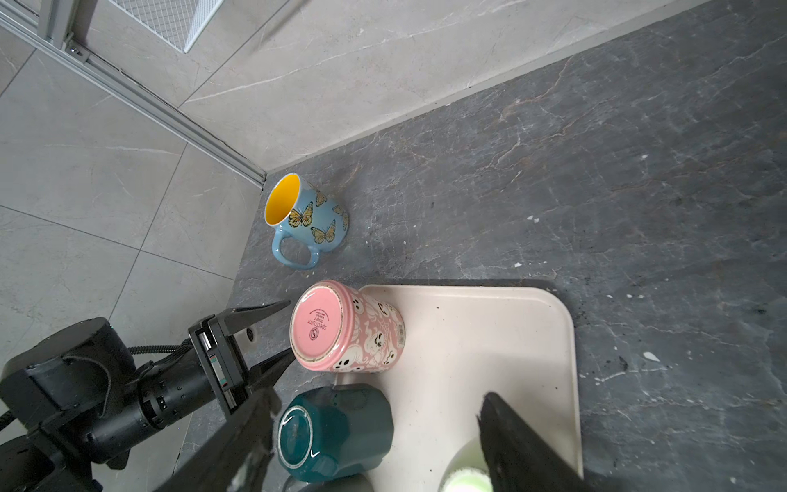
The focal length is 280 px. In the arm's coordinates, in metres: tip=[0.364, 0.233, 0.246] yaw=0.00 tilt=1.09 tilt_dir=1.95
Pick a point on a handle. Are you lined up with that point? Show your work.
Handle: at (280, 236)
Spot straight below the gripper: (512, 404)
Offset right in the picture ≈ -0.263 m
Offset up in the picture ≈ 0.214 m
Picture right, in the arm's axes = (cos(yaw), sin(yaw)) = (cos(0.00), sin(0.00)) = (1.000, 0.000)
Picture up, in the arm's axes = (-sin(yaw), cos(yaw)) = (0.000, 1.000)
Move = offset right × picture right + offset up × picture up = -0.263 × (1.000, 0.000) + 0.214 × (0.000, 1.000) = (-0.263, 0.214) m
Goal = tip + move = (0.364, 0.233) + (-0.263, 0.214) = (0.101, 0.447) m
Distance to move = √((-0.263)² + 0.214²) = 0.339 m
Lined up (within 0.02 m)? 0.339 ≥ 0.02, so no
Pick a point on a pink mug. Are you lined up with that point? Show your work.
Pink mug: at (345, 329)
Spot straight below the gripper: (512, 404)
Offset right in the picture ≈ -0.112 m
Offset up in the picture ≈ 0.061 m
Picture right, in the arm's axes = (cos(yaw), sin(yaw)) = (cos(0.00), sin(0.00)) = (1.000, 0.000)
Picture up, in the arm's axes = (-sin(yaw), cos(yaw)) = (0.000, 1.000)
Move = offset right × picture right + offset up × picture up = -0.112 × (1.000, 0.000) + 0.061 × (0.000, 1.000) = (-0.112, 0.061) m
Goal = tip + move = (0.364, 0.233) + (-0.112, 0.061) = (0.252, 0.294) m
Distance to move = √((-0.112)² + 0.061²) = 0.128 m
Lined up (within 0.02 m)? 0.128 ≥ 0.02, so no
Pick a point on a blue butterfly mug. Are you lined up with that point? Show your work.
Blue butterfly mug: at (304, 216)
Spot straight below the gripper: (512, 404)
Offset right in the picture ≈ -0.220 m
Offset up in the picture ≈ 0.236 m
Picture right, in the arm's axes = (cos(yaw), sin(yaw)) = (cos(0.00), sin(0.00)) = (1.000, 0.000)
Picture up, in the arm's axes = (-sin(yaw), cos(yaw)) = (0.000, 1.000)
Move = offset right × picture right + offset up × picture up = -0.220 × (1.000, 0.000) + 0.236 × (0.000, 1.000) = (-0.220, 0.236) m
Goal = tip + move = (0.364, 0.233) + (-0.220, 0.236) = (0.144, 0.469) m
Distance to move = √((-0.220)² + 0.236²) = 0.323 m
Lined up (within 0.02 m)? 0.323 ≥ 0.02, so no
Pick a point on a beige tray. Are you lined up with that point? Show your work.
Beige tray: at (490, 339)
Spot straight below the gripper: (512, 404)
Offset right in the picture ≈ -0.008 m
Offset up in the picture ≈ 0.058 m
Picture right, in the arm's axes = (cos(yaw), sin(yaw)) = (cos(0.00), sin(0.00)) = (1.000, 0.000)
Picture up, in the arm's axes = (-sin(yaw), cos(yaw)) = (0.000, 1.000)
Move = offset right × picture right + offset up × picture up = -0.008 × (1.000, 0.000) + 0.058 × (0.000, 1.000) = (-0.008, 0.058) m
Goal = tip + move = (0.364, 0.233) + (-0.008, 0.058) = (0.356, 0.291) m
Distance to move = √((-0.008)² + 0.058²) = 0.059 m
Lined up (within 0.02 m)? 0.059 ≥ 0.02, so no
